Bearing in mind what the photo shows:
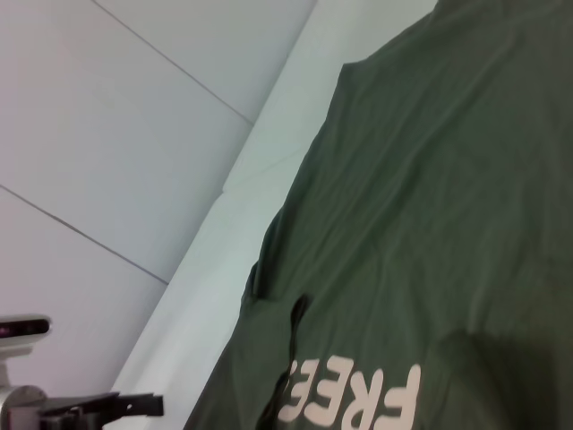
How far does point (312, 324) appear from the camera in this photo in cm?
50.2

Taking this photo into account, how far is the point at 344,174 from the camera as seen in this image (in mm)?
629

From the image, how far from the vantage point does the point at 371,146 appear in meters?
0.611

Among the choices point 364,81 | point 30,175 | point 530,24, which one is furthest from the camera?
point 30,175

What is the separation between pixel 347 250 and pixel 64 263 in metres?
0.640

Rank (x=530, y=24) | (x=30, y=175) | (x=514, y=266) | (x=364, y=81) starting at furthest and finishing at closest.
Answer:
(x=30, y=175) > (x=364, y=81) > (x=530, y=24) > (x=514, y=266)

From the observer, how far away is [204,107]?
1.143 m

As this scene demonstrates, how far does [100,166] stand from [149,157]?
9.4 centimetres

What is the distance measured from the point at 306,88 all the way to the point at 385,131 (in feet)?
1.350

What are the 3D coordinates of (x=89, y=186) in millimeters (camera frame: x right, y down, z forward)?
(-371, -58, 1006)

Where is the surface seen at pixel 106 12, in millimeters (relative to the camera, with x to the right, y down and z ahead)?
(-355, -395, 1053)

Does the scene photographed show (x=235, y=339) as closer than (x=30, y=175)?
Yes

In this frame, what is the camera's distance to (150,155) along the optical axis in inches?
42.18

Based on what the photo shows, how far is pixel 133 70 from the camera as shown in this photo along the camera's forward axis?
1.072 meters

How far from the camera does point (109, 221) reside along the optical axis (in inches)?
39.99

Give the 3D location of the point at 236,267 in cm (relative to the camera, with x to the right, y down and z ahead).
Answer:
(-7.7, 6.9, 76.0)

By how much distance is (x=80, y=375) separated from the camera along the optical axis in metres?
0.958

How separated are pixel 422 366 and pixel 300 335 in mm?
166

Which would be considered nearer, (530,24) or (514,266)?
(514,266)

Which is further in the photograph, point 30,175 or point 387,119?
point 30,175

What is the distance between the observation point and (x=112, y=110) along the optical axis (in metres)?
1.042

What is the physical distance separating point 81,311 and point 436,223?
29.40 inches

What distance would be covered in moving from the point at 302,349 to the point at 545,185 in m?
0.248
